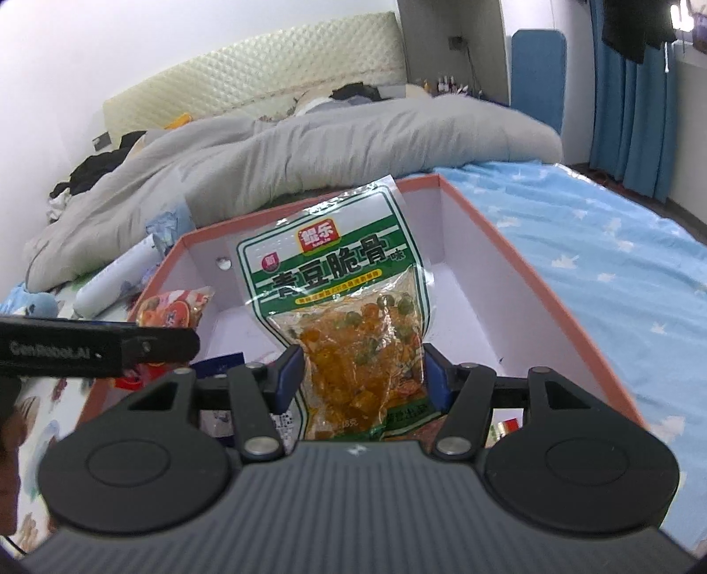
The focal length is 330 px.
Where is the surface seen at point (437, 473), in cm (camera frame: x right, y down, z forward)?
(1.4, 3.5, 4.8)

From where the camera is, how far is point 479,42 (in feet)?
4.56

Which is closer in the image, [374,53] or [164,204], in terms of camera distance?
[164,204]

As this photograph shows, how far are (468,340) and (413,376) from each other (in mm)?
176

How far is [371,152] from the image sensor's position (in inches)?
23.87

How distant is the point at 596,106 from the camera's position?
1459mm

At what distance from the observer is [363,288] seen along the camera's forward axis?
0.16 meters

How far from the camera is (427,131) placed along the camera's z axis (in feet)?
1.95

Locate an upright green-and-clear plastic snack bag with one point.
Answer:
(348, 300)

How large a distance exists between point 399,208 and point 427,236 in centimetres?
21.4

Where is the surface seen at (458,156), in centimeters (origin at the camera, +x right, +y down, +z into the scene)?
(20.0, -23.2, 60.4)

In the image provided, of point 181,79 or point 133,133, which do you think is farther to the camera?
point 181,79

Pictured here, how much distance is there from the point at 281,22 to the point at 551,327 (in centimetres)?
194.9

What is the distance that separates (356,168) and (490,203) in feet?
0.86

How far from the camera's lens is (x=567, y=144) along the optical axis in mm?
1615

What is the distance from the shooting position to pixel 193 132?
739 millimetres

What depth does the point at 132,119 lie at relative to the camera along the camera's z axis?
55.24 inches

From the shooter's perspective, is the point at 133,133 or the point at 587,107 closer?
the point at 133,133
